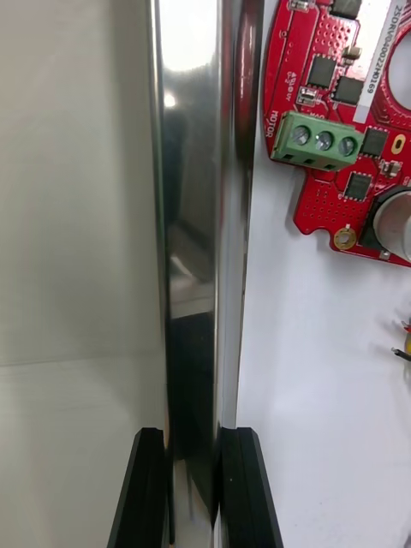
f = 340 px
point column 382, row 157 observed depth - 0.092 m
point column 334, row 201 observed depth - 0.094 m
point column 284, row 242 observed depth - 0.097 m
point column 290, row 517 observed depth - 0.134 m
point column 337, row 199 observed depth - 0.094 m
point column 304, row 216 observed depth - 0.095 m
